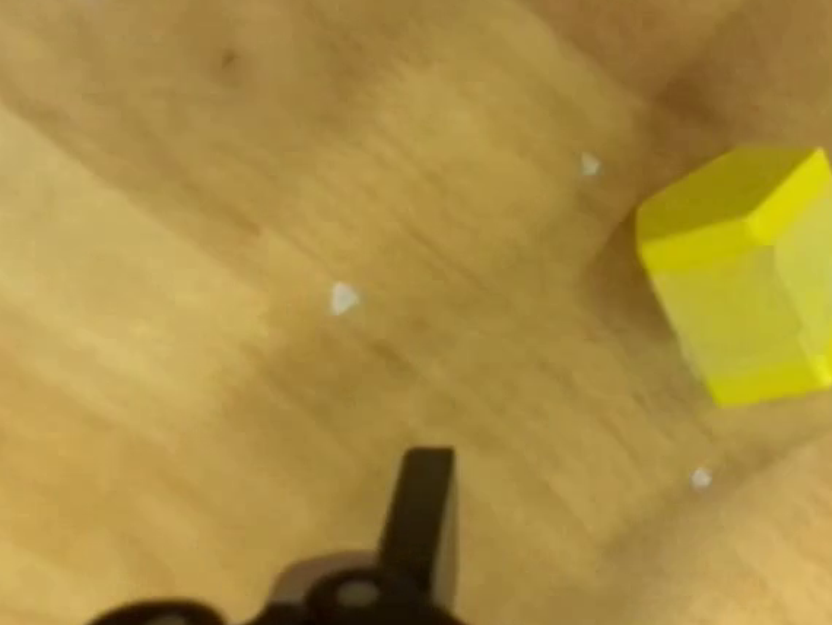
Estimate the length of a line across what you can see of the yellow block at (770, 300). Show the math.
Real size ~ 5.2 cm
Edges: (715, 158), (807, 393)
Apparent size = sqrt((807 - 715)**2 + (393 - 158)**2) = 252 px
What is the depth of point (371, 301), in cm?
22.2
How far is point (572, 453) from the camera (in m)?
0.246
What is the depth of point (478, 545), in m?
0.251
